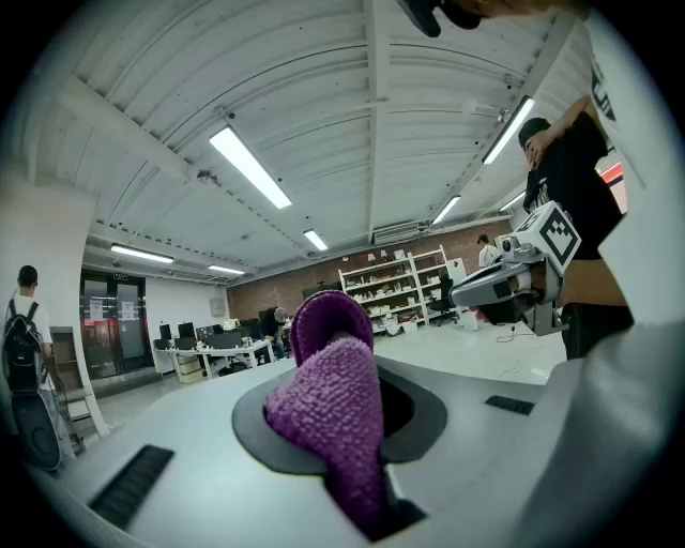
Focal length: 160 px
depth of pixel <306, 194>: 7.1 feet.
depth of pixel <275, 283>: 14.6 feet.
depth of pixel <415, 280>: 12.4 feet.
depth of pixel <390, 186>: 7.9 feet.
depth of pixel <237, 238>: 9.1 feet.
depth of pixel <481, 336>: 6.5 feet.
